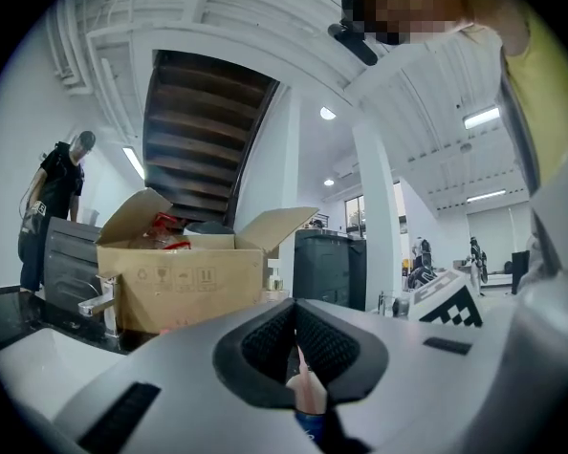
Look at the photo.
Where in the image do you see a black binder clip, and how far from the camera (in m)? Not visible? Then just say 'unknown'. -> unknown
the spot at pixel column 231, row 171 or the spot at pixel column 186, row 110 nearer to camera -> Between the spot at pixel column 231, row 171 and the spot at pixel column 186, row 110, the one more in the foreground is the spot at pixel column 186, row 110.
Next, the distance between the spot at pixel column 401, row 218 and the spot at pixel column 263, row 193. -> The estimated distance from the spot at pixel column 263, row 193 to the spot at pixel column 401, row 218 is 6.59 m.
